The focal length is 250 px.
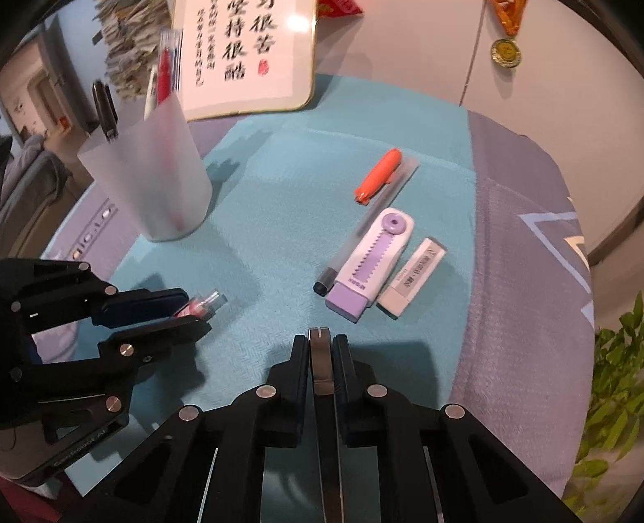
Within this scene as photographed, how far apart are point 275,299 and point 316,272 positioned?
1.14 inches

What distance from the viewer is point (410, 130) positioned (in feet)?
0.764

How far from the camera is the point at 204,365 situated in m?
0.123

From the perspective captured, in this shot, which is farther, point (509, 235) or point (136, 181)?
point (509, 235)

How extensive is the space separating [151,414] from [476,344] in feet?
0.652

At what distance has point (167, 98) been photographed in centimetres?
10.5

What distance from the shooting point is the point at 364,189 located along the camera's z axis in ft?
0.577

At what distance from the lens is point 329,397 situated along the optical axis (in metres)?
0.103

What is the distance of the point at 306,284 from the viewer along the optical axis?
14.9 cm

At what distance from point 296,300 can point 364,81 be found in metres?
0.350

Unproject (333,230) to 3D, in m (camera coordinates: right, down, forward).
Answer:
(0.008, -0.021, 0.168)

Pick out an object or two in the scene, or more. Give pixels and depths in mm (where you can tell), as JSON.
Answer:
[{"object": "cup", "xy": [153, 180], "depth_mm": 123}, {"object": "sign", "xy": [247, 49]}, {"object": "flat metal strip", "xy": [323, 366], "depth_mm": 110}, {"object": "purple eraser", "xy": [371, 263], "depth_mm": 139}, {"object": "pink pen", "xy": [202, 304], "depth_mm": 134}, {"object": "green plant", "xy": [618, 386]}]

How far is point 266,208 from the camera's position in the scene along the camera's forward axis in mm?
180

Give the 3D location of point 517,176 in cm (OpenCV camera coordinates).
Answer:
(21.1, -9.5, 20.4)

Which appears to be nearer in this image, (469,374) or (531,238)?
(469,374)

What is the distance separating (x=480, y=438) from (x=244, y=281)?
0.143 meters

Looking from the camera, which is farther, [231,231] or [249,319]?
[231,231]

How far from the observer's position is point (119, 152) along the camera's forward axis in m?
0.095
